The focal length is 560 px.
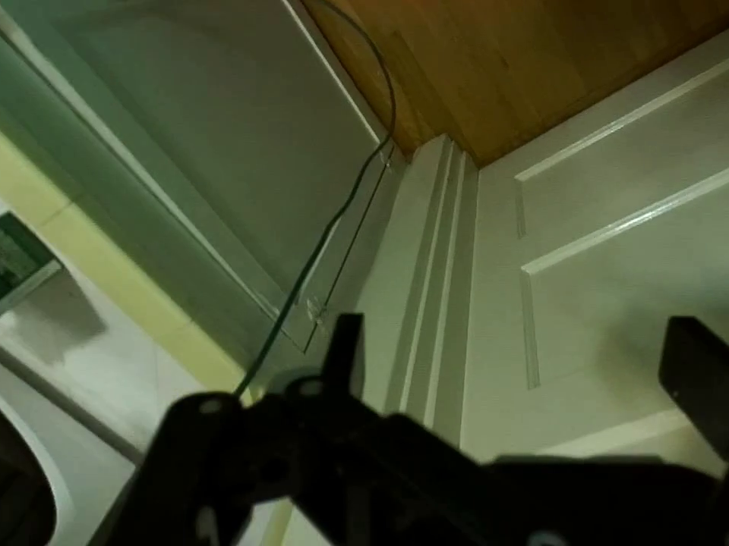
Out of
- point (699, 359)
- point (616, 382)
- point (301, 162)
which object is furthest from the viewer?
point (301, 162)

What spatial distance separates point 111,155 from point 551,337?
54.2 cm

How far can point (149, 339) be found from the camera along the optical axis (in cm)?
60.9

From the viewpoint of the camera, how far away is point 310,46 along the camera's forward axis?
1.202 m

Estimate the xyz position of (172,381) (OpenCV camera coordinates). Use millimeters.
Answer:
(-212, 122, 639)

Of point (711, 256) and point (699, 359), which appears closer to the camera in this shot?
point (699, 359)

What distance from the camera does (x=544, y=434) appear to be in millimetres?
569

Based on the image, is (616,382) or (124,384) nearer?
(616,382)

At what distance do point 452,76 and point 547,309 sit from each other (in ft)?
2.341

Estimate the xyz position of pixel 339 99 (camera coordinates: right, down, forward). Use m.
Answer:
(-0.053, -0.376, 1.216)

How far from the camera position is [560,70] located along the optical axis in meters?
1.203

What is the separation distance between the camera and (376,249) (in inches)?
41.21

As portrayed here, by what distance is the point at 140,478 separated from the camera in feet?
0.299

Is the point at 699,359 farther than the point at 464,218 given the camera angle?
No

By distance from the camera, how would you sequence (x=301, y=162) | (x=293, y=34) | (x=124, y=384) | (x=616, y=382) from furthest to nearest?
(x=293, y=34) → (x=301, y=162) → (x=124, y=384) → (x=616, y=382)

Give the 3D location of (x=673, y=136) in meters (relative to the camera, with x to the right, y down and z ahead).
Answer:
(0.490, -0.216, 0.850)

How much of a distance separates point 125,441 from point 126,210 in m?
0.299

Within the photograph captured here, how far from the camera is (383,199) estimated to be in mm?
1176

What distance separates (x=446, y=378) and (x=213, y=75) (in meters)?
0.543

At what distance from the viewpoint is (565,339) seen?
0.668 metres

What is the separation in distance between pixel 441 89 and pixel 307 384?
49.34 inches

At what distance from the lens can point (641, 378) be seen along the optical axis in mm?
540

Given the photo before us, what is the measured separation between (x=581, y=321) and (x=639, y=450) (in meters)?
0.216
